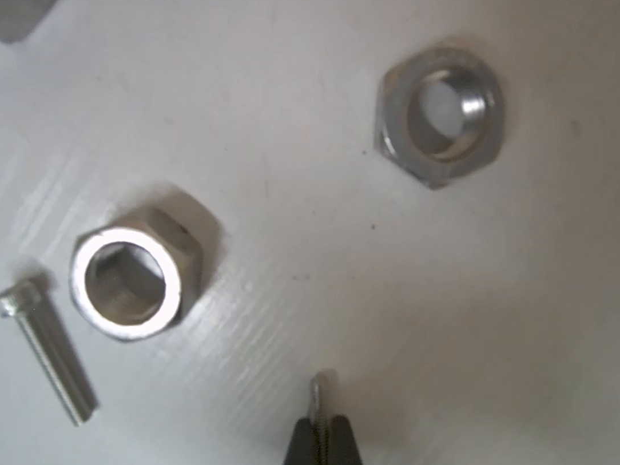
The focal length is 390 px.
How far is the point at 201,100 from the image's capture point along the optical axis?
8.3 cm

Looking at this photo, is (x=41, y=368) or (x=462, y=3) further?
(x=41, y=368)

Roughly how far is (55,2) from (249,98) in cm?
4.3

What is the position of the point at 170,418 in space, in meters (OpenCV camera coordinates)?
(-0.035, 0.044, 0.100)

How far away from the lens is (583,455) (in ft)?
0.323

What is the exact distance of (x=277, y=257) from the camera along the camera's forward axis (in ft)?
0.296

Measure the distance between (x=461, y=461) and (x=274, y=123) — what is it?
92mm

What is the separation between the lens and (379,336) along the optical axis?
94 millimetres

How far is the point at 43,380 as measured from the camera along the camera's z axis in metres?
0.098

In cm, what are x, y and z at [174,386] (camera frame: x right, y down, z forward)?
(-3.3, 3.6, 9.8)

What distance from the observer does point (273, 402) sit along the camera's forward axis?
9.8 cm

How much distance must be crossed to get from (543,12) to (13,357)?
0.141 meters

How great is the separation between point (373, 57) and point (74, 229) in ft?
0.249

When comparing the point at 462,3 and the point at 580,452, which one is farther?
the point at 580,452

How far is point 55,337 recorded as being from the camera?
0.094 metres

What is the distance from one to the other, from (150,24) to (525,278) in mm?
98

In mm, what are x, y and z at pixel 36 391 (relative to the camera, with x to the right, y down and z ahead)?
(-68, 37, 99)

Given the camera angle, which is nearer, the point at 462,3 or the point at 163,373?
the point at 462,3

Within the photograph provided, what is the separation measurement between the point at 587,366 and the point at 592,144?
0.051 m

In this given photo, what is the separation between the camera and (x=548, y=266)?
0.088m

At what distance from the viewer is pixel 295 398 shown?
0.321ft
